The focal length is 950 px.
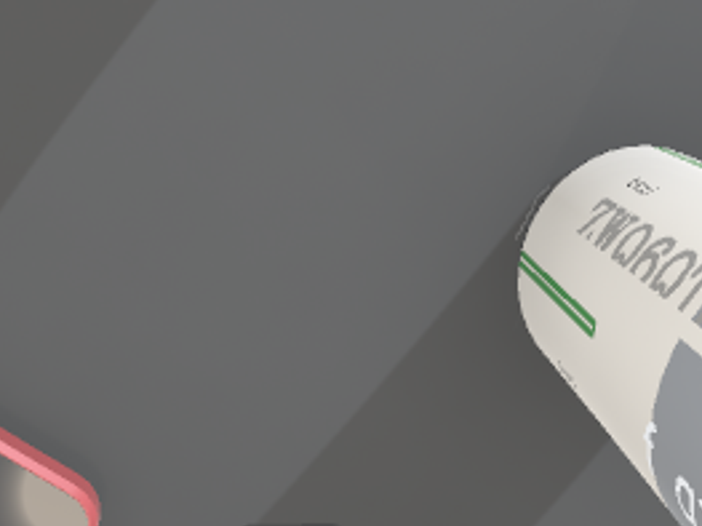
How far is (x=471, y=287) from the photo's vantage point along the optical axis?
20.2 centimetres

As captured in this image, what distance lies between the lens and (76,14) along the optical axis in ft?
0.57

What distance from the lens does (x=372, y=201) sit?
19.4 centimetres

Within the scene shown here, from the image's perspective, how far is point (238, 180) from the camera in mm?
189

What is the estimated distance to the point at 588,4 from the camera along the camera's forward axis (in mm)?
188

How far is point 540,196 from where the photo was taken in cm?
19.8
